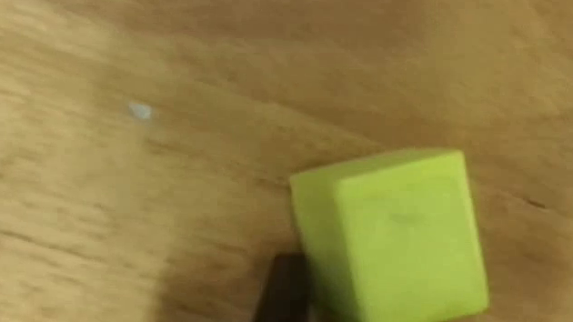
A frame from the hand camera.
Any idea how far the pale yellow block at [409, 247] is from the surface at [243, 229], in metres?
It comes to 0.042 metres.
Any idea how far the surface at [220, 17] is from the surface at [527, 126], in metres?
It comes to 0.077 metres.
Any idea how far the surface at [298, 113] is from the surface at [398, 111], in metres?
It comes to 0.024 metres.
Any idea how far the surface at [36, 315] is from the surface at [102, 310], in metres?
It comes to 0.014 metres.
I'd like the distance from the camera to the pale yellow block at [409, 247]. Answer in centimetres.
Approximately 13.1 centimetres.
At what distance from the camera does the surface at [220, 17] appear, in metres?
I'd say 0.152 metres.
